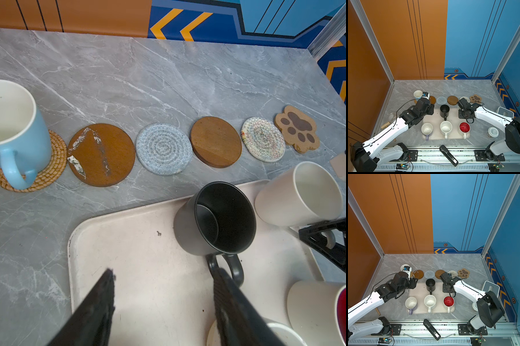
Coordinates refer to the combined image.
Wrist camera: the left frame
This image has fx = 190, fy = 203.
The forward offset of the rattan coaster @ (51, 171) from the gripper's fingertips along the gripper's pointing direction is 8.2 in.
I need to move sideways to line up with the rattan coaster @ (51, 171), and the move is 6.8 in left.
